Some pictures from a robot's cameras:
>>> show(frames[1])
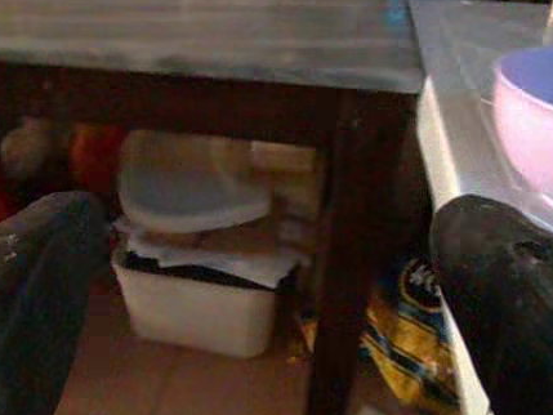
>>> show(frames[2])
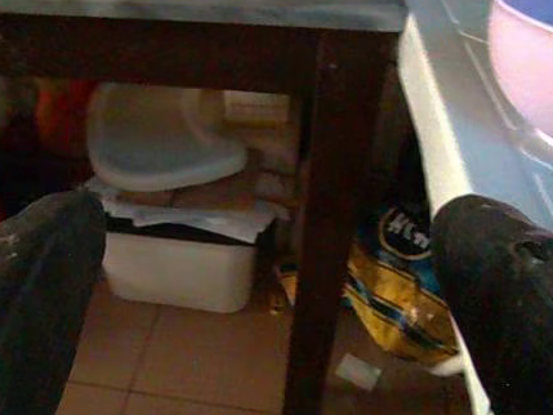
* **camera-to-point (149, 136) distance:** 94.0 centimeters
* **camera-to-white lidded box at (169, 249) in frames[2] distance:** 89.2 centimeters
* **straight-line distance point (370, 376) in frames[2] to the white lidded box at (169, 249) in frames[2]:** 41.5 centimeters
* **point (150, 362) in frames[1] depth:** 100.3 centimeters
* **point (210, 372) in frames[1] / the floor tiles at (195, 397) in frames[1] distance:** 5.7 centimeters
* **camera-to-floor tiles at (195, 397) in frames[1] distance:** 95.2 centimeters
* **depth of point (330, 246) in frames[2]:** 60.3 centimeters
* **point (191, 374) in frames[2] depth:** 91.8 centimeters
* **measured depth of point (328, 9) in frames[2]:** 41.7 centimeters
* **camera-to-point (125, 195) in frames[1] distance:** 96.0 centimeters
